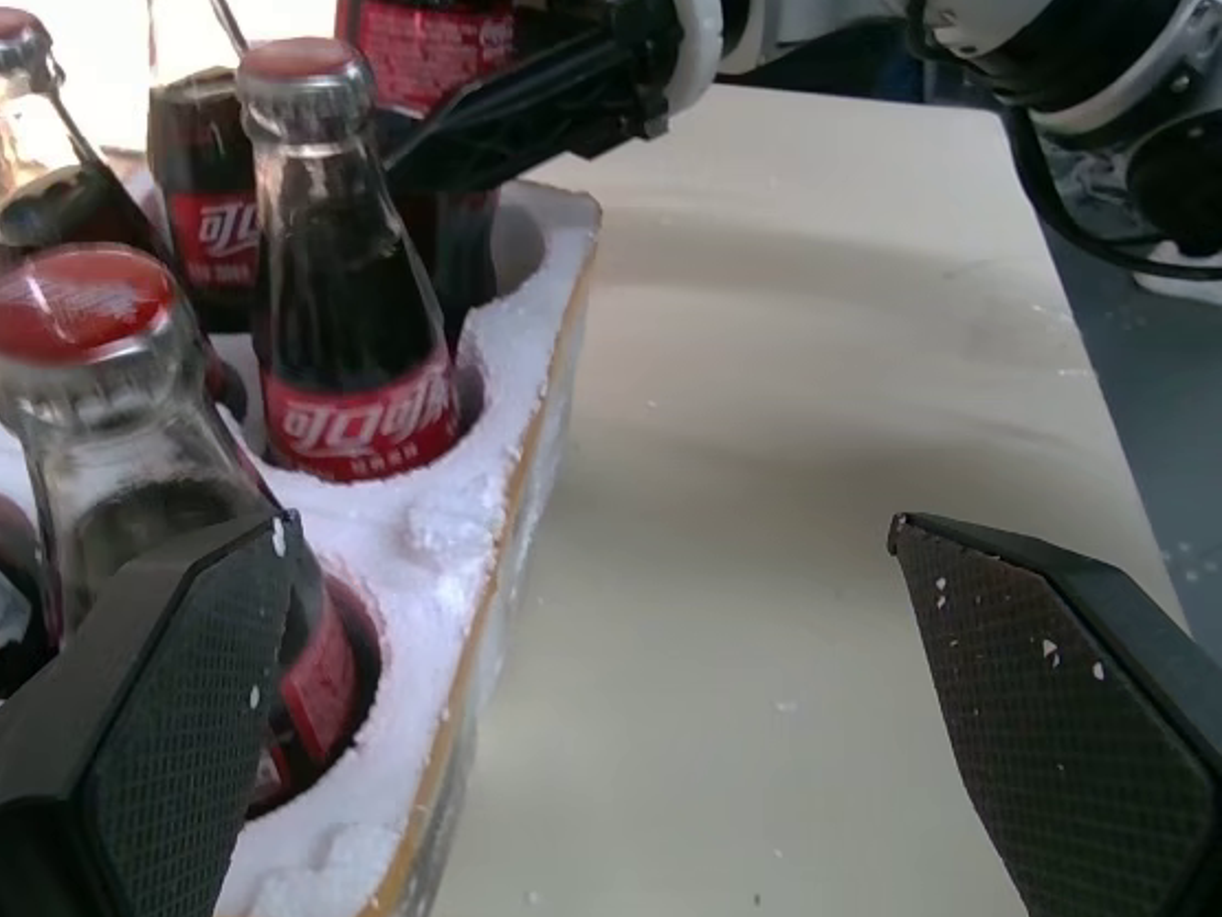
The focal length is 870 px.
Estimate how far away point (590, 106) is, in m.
0.226
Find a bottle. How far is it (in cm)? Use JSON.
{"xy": [350, 344], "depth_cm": 19.6}
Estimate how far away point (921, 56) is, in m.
0.270
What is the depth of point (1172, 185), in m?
0.276
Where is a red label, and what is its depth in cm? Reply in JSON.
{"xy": [383, 432], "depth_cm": 21.0}
